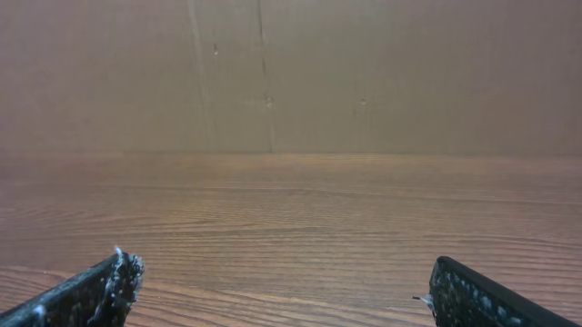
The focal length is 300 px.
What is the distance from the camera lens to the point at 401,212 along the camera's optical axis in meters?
0.427

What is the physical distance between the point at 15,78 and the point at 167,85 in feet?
1.336

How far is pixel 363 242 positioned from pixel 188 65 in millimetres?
496

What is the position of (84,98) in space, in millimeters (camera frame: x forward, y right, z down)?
(698, -488, -152)

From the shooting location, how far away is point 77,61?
2.174 ft

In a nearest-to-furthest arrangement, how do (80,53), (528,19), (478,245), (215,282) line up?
(215,282) < (478,245) < (528,19) < (80,53)

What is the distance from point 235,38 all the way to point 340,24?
20.3 cm

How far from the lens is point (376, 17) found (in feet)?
1.703

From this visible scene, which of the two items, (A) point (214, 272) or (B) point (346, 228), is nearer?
(A) point (214, 272)

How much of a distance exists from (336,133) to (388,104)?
11.7 centimetres

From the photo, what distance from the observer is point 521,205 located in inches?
16.51

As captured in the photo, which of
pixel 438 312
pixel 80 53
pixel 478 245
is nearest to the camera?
pixel 438 312

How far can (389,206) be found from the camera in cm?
44.0

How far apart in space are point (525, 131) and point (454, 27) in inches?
9.37

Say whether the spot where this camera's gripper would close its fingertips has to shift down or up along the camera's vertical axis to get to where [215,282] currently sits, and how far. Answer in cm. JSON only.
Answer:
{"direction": "down", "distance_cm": 10.1}

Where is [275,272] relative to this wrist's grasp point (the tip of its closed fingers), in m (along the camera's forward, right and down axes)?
(0.245, -0.015, 0.093)

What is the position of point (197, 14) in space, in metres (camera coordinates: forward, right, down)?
(0.574, -0.178, -0.289)

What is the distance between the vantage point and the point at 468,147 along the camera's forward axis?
57.6cm

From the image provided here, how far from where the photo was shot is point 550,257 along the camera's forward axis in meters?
0.330

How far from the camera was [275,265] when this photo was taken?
0.350 metres

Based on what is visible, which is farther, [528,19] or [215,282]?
[528,19]

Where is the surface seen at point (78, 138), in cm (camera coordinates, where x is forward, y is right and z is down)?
(74.9, -53.8, -6.1)

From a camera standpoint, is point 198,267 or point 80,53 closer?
point 198,267

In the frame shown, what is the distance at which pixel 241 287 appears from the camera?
1.063ft

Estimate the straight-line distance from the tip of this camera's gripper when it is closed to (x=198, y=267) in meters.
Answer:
0.298

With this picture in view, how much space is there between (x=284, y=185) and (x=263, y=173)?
0.225ft

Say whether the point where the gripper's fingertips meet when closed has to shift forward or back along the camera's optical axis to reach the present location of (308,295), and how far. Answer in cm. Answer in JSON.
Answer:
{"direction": "forward", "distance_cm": 21.4}
